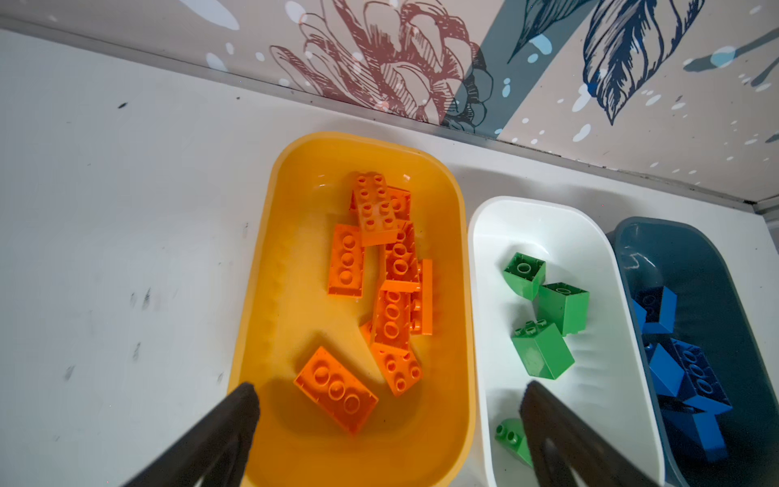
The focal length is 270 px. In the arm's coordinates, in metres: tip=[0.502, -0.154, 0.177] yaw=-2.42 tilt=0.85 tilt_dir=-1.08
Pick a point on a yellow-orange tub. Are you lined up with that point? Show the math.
Yellow-orange tub: pixel (287, 274)
Going straight down, the gripper lands at: (339, 367)
Gap right in the image ≈ -0.049 m
Gap up in the image ≈ 0.073 m
Image right, in the arm's axes = (cos(yaw), sin(yaw)) = (cos(-2.42), sin(-2.42)) = (-0.751, -0.661)
Image up, in the arm's axes = (-sin(yaw), cos(yaw)) = (0.661, -0.751)
Move = gap right * image right + gap up * image up = -0.049 * (-0.751, -0.661) + 0.073 * (0.661, -0.751) = (0.085, -0.022) m
Goal = tip + move = (0.502, -0.154) + (0.085, -0.022) = (0.587, -0.176) m
Distance to move = sqrt(0.085^2 + (-0.022)^2) = 0.088 m
Lined up (within 0.02 m)? 0.088 >= 0.02, so no
